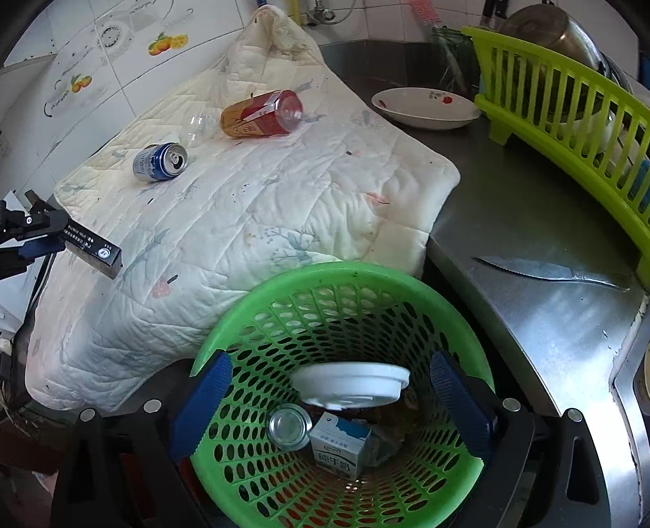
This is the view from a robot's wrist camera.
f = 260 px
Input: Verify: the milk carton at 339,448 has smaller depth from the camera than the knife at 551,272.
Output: no
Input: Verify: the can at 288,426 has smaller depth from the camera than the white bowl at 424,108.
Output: yes
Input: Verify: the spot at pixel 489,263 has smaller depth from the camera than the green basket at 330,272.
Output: yes
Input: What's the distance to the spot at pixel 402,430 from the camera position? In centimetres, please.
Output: ~30.2 cm
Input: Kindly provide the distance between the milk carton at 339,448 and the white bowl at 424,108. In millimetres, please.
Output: ~534 mm
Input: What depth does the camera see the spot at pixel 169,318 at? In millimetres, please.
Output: ~241 mm
